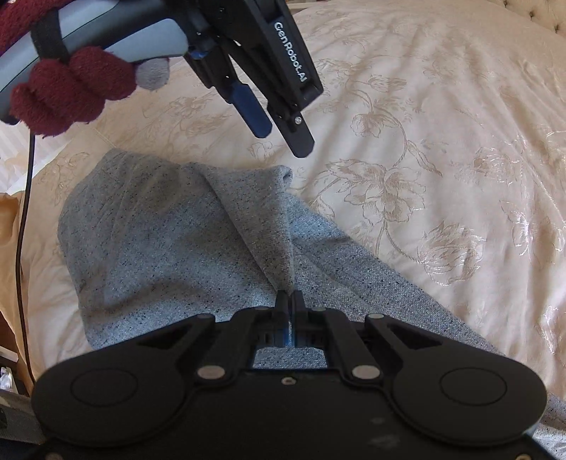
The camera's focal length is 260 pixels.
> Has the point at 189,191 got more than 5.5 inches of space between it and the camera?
yes
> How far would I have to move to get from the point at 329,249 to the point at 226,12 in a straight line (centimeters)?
16.9 centimeters
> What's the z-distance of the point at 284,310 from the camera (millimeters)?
110 millimeters
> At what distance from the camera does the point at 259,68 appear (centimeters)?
12.7 centimeters
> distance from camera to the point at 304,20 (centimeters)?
60.8 centimeters
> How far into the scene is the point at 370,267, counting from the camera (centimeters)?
18.6 centimeters
